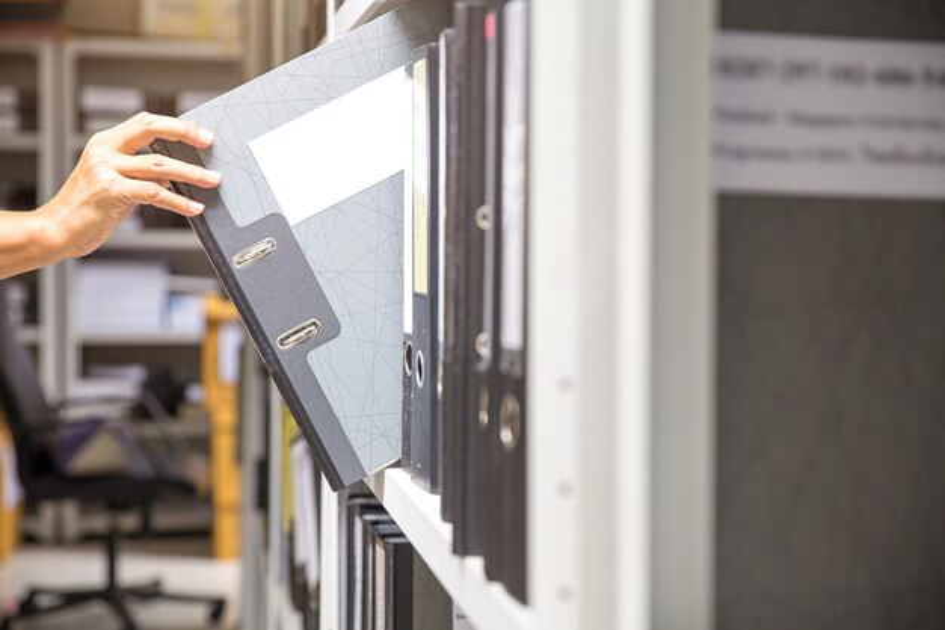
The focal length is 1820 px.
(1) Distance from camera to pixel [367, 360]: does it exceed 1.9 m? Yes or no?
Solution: no
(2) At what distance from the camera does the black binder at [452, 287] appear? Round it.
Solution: 1.15 m
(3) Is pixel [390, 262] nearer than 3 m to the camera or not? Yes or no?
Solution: yes
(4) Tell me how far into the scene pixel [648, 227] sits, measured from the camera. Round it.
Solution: 1.05 m
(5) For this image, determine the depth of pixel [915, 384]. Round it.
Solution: 1.09 m
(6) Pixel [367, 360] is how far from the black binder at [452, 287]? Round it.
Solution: 0.16 m
